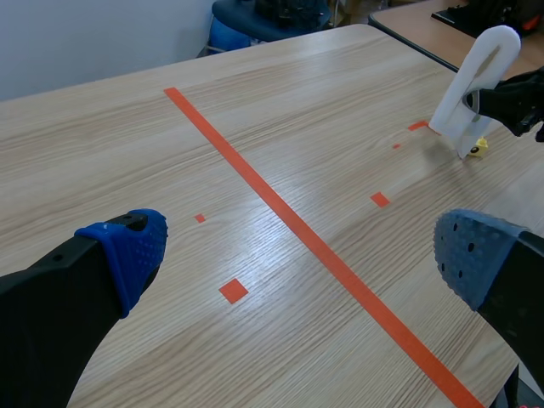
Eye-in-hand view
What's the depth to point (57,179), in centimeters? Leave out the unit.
36.1
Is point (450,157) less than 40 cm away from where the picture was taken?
no
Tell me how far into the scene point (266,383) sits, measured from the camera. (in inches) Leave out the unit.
10.4
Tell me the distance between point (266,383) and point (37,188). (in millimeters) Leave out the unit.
306
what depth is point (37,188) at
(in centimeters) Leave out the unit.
35.1
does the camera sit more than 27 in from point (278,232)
no
